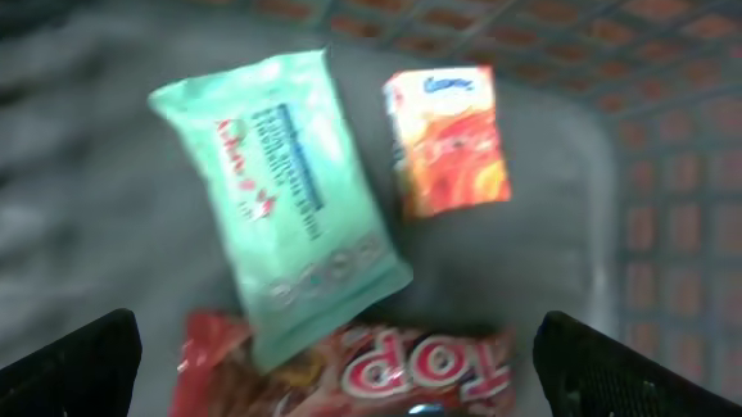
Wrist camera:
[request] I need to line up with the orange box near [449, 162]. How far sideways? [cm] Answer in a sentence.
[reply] The lateral move that lines the hand up with the orange box near [449, 162] is 5.8 cm to the right.
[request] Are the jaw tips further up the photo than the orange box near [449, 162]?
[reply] No.
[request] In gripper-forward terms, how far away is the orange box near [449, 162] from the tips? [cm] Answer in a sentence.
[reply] The approach depth from the fingertips to the orange box near [449, 162] is about 12.0 cm.
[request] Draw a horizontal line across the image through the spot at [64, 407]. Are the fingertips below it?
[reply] No.
